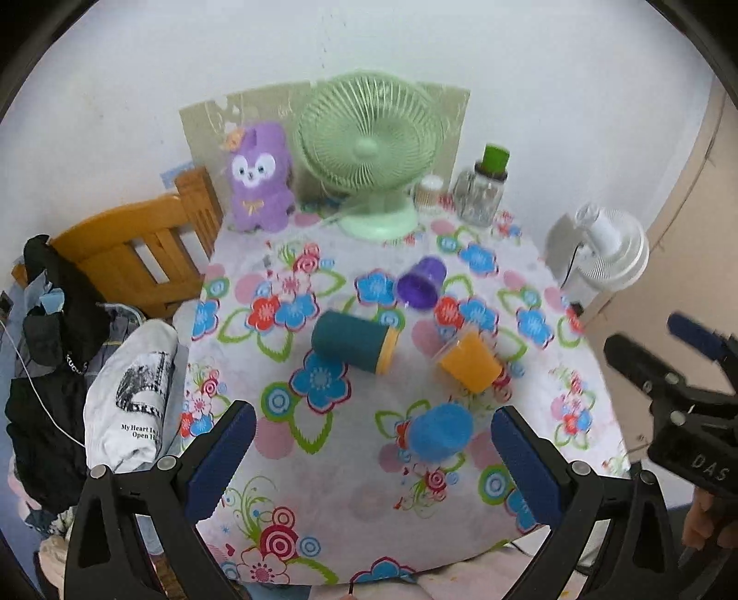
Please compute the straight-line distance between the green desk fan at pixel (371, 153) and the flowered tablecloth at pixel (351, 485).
43.7 cm
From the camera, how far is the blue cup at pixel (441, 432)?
27.5 cm
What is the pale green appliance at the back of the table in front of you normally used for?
Blowing air to cool people
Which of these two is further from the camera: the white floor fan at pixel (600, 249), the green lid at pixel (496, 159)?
The white floor fan
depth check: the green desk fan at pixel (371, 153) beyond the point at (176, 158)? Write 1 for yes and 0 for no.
0
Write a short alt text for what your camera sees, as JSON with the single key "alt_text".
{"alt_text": "A robot gripper facing a table with a floral cloth, holding colorful cups, a fan, a plush toy and a glass jar."}
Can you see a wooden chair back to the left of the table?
Yes, there is one.
